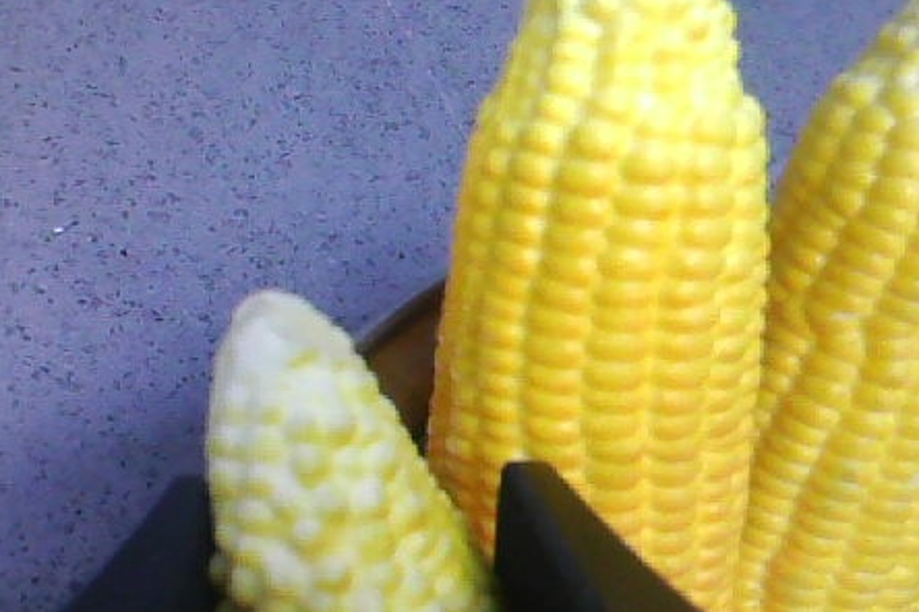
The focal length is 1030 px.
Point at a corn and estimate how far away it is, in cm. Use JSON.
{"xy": [601, 325], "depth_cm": 13.3}
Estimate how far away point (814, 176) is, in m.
0.170
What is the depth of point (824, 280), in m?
0.169
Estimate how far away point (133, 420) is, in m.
0.290
